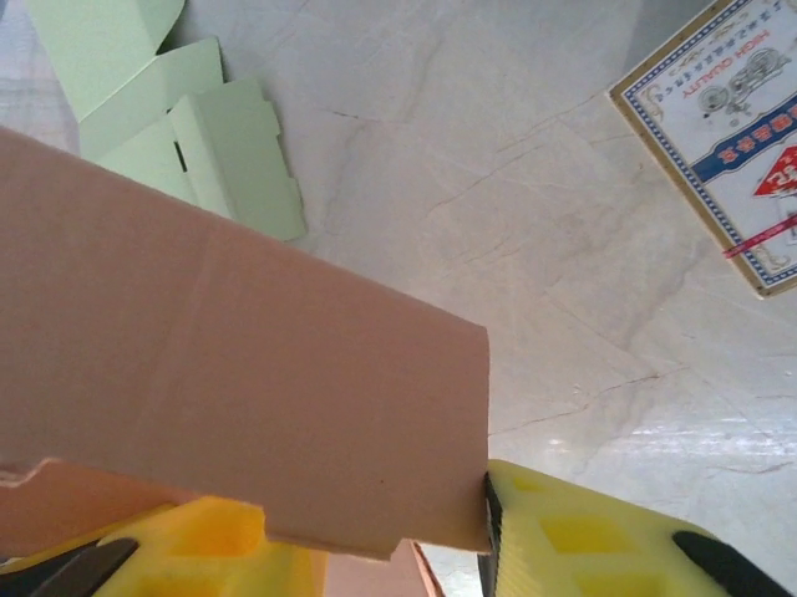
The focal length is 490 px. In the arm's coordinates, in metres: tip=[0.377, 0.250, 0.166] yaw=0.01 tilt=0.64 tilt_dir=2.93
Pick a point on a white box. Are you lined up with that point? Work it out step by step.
White box: pixel (730, 136)
Spot straight below the gripper: (606, 287)
Gap right in the image ≈ 0.035 m
Gap up in the image ≈ 0.062 m
Image right, in the arm's axes = (cos(yaw), sin(yaw)) = (cos(0.01), sin(0.01)) = (1.000, 0.010)
Image up, in the arm's axes = (-sin(yaw), cos(yaw)) = (-0.010, 1.000)
Move = gap right × image right + gap up × image up = 0.035 × (1.000, 0.010) + 0.062 × (-0.010, 1.000) = (0.034, 0.062) m
Goal = tip + move = (0.377, 0.250) + (0.034, 0.062) = (0.411, 0.312) m
Length of the move = √(0.034² + 0.062²) = 0.071 m
Lined up (within 0.02 m)? 0.071 ≥ 0.02, so no
